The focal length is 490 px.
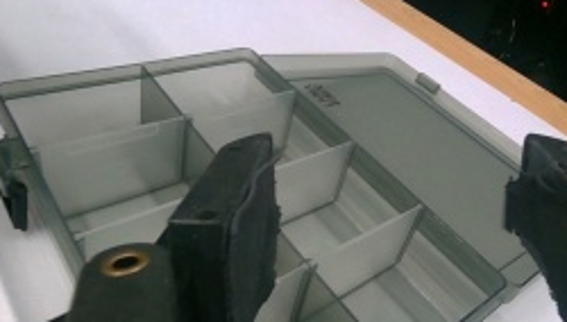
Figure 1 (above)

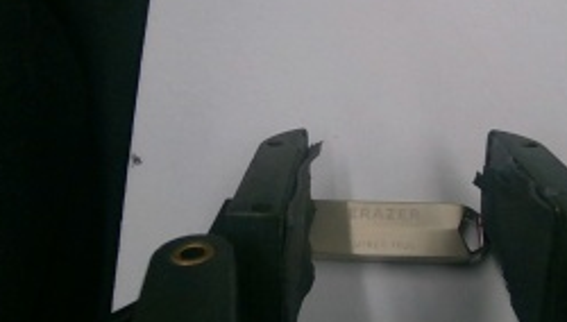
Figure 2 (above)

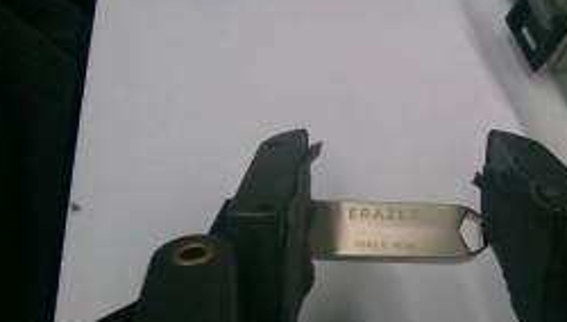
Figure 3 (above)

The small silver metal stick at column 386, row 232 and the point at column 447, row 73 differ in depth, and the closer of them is the small silver metal stick at column 386, row 232.
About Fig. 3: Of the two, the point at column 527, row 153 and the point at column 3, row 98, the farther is the point at column 3, row 98.
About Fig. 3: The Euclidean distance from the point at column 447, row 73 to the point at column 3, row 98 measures 0.155 metres.
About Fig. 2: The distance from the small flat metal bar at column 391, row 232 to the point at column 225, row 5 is 0.088 metres.
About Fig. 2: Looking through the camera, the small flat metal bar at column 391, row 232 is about 0.093 metres away.
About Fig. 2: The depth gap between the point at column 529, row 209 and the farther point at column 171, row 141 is 0.058 metres.
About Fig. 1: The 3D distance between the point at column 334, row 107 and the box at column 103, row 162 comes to 0.147 metres.
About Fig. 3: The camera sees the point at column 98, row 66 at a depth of 0.172 metres.
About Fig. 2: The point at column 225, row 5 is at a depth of 0.146 metres.
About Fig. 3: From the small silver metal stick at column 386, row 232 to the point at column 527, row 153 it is 0.028 metres.
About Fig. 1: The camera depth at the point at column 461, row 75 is 0.406 metres.
